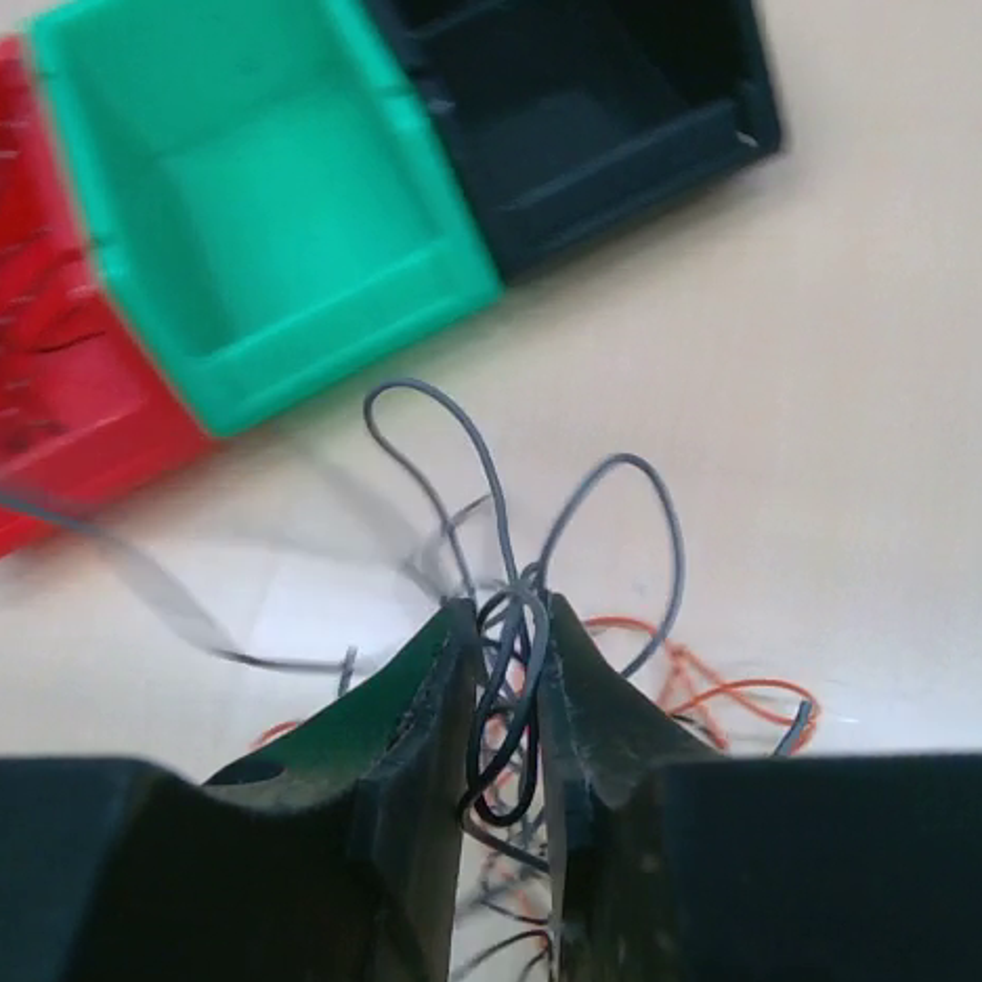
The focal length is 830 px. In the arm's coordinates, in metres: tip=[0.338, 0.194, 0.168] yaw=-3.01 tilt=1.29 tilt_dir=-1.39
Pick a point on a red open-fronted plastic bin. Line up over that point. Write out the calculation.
Red open-fronted plastic bin: pixel (1, 366)
Going straight down, the gripper lands at: (596, 733)
Gap right in the picture ~ -0.253 m
Gap up in the picture ~ 0.161 m
Picture right, in the arm's axes = (cos(yaw), sin(yaw)) = (cos(-3.01), sin(-3.01)) = (-0.991, -0.131)
Picture up, in the arm's axes = (-sin(yaw), cos(yaw)) = (0.131, -0.991)
Move = gap right * picture right + gap up * picture up = -0.253 * (-0.991, -0.131) + 0.161 * (0.131, -0.991) = (0.272, -0.126) m
Target = tip + move = (0.338, 0.194) + (0.272, -0.126) = (0.610, 0.068) m
Length of the move = sqrt(0.272**2 + (-0.126)**2) = 0.300 m
Lined up before the move (within 0.02 m)? 0.300 >= 0.02, so no
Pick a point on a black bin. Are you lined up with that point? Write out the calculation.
Black bin: pixel (580, 114)
Going straight down, the gripper lands at: (596, 733)
Gap right in the picture ~ 0.004 m
Gap up in the picture ~ 0.260 m
Picture right, in the arm's axes = (cos(yaw), sin(yaw)) = (cos(-3.01), sin(-3.01)) = (-0.991, -0.131)
Picture up, in the arm's axes = (-sin(yaw), cos(yaw)) = (0.131, -0.991)
Move = gap right * picture right + gap up * picture up = 0.004 * (-0.991, -0.131) + 0.260 * (0.131, -0.991) = (0.030, -0.258) m
Target = tip + move = (0.338, 0.194) + (0.030, -0.258) = (0.368, -0.064) m
Length of the move = sqrt(0.030**2 + (-0.258)**2) = 0.260 m
Lined up (within 0.02 m)? 0.260 >= 0.02, so no
